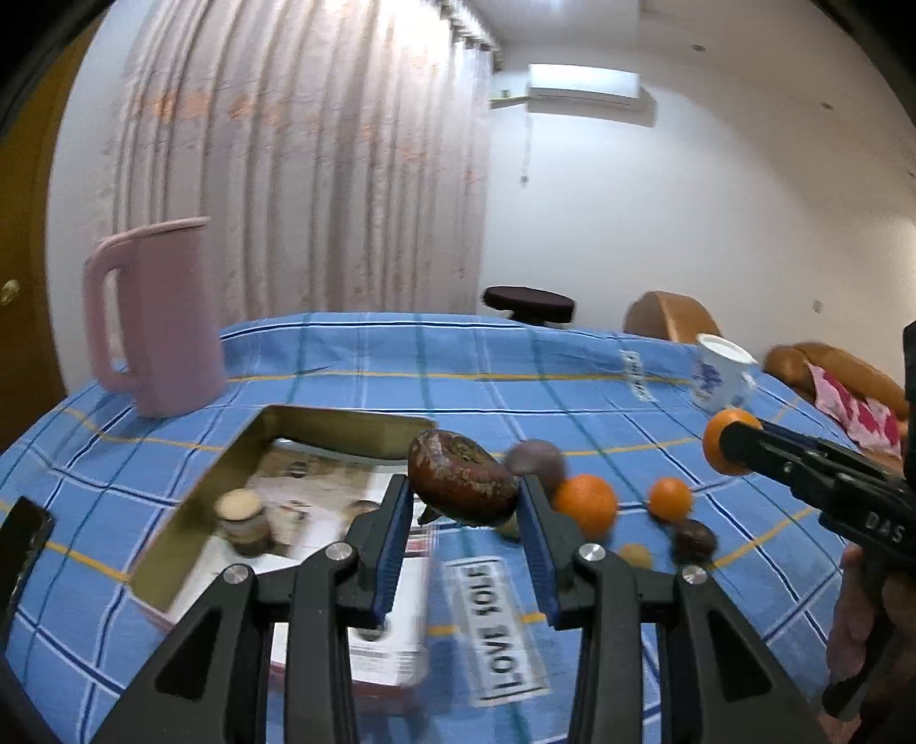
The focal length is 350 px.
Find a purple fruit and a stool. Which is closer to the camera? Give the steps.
Purple fruit: pixel (536, 461), depth ≈ 23.3 cm
Stool: pixel (528, 304), depth ≈ 208.6 cm
Depths: 23.3 < 208.6
Closer to the camera: purple fruit
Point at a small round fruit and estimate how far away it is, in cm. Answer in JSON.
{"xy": [671, 499], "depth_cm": 22.8}
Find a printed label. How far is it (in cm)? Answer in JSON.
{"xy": [496, 624], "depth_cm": 15.9}
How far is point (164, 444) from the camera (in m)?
0.25
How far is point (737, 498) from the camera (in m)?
0.25
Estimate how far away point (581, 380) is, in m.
0.46
